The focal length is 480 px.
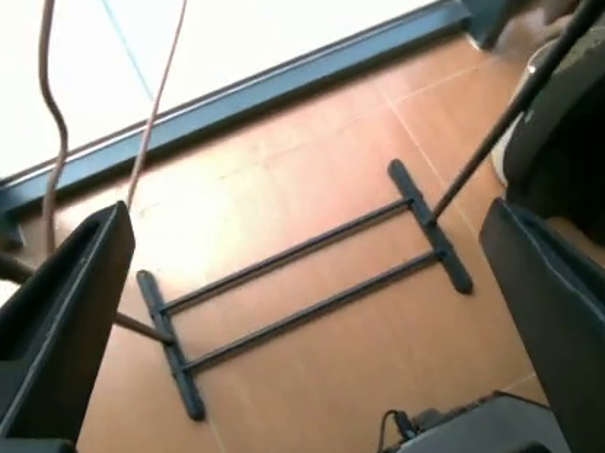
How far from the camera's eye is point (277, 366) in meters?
1.229

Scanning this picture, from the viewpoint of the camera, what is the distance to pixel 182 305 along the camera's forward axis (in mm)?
1289

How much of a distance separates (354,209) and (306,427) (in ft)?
1.965

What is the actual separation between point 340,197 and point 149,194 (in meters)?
0.566

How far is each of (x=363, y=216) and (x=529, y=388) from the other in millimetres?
596

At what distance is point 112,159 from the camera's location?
4.648 ft

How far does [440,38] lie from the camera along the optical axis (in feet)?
5.193

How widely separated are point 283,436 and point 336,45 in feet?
3.790

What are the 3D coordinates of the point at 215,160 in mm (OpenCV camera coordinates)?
(-267, -197, 1439)

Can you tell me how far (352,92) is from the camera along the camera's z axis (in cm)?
151.4

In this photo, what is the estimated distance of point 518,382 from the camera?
46.98 inches

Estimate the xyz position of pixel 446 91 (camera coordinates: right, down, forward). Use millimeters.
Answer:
(444, -419, 1516)

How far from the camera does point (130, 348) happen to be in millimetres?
1263

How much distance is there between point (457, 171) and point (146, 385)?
1.046 m

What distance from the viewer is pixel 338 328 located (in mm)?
1256

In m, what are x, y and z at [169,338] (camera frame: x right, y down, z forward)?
(-0.343, 0.290, 1.209)

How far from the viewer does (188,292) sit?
1.301 meters

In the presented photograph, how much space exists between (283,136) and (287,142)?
2.5 cm
